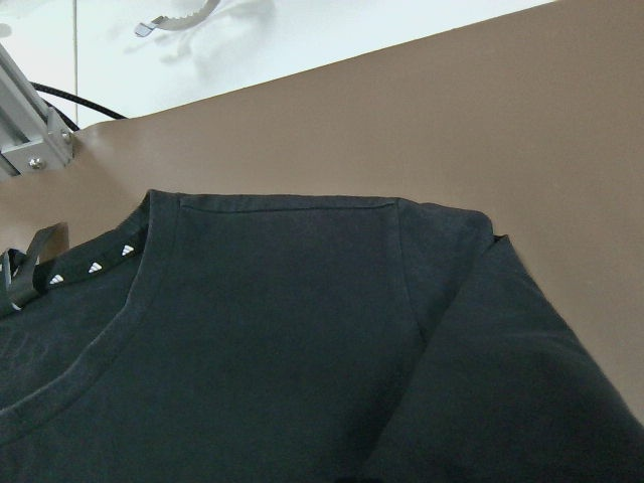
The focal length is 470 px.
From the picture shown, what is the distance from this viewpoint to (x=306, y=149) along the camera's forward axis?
1.009ft

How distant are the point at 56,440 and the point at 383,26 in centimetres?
46.0

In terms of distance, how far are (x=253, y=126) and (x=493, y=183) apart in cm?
16.3

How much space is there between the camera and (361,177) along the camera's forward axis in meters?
0.29

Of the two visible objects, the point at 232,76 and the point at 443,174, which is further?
the point at 232,76

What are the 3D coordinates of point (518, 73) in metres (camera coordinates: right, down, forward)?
(0.136, -0.115, 0.323)

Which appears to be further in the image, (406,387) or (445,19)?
(445,19)

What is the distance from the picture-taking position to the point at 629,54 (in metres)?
0.32

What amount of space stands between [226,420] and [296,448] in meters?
0.04

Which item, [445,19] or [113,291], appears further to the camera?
[445,19]

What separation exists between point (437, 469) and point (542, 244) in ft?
0.44

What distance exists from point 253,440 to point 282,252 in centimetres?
9.9

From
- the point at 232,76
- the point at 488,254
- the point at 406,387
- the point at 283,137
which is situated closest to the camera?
the point at 406,387

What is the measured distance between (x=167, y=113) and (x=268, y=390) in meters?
0.21

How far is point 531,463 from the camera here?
0.598 ft

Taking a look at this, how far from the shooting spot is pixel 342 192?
288mm

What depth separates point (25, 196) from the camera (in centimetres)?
30.1

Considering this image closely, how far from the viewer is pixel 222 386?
0.22 m

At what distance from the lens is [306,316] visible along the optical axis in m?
0.24

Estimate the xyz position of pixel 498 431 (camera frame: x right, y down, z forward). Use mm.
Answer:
(72, 78, 191)

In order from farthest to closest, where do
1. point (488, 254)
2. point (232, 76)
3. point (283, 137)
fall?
point (232, 76) > point (283, 137) > point (488, 254)

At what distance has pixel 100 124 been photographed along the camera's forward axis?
1.080ft

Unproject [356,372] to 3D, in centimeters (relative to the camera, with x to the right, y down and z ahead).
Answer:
(1.6, 6.4, 22.5)
